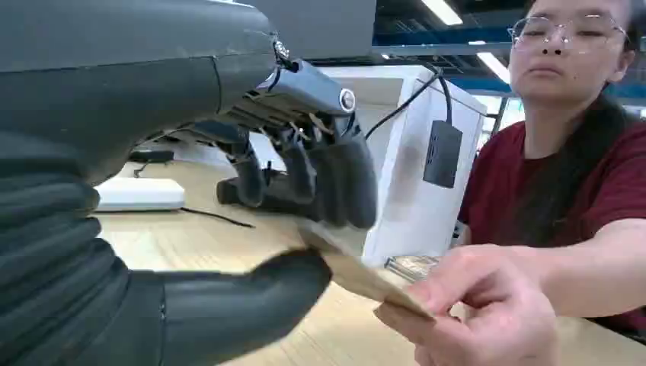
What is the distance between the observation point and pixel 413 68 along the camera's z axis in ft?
1.190
